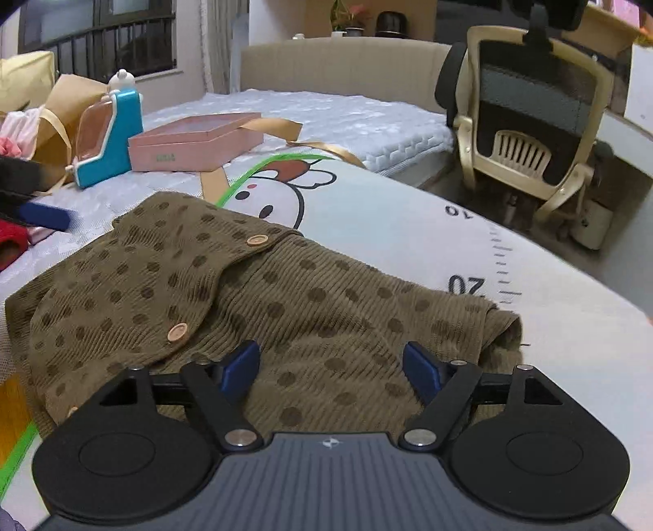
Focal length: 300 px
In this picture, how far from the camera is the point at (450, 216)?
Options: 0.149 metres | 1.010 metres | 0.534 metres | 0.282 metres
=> 0.282 metres
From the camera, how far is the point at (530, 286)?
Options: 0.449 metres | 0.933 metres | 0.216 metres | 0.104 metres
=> 0.216 metres
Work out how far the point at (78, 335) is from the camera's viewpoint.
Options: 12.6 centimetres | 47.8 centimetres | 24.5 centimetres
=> 12.6 centimetres
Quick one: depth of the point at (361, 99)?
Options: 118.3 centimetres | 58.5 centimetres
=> 118.3 centimetres
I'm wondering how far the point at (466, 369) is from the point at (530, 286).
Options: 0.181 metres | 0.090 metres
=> 0.181 metres
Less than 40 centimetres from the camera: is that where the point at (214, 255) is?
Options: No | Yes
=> Yes
